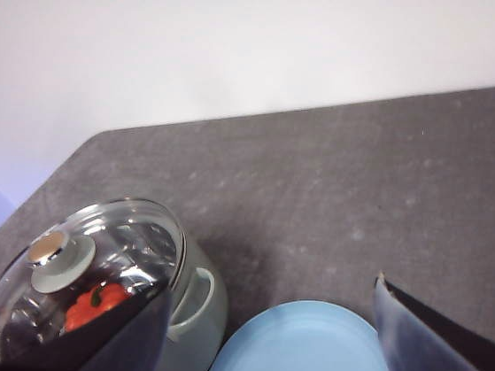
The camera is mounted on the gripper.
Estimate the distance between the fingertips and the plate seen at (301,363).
Something like 33cm.
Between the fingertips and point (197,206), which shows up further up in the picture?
In the picture, point (197,206) appears further up.
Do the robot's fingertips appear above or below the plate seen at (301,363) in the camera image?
In the camera image, the robot's fingertips are above the plate seen at (301,363).
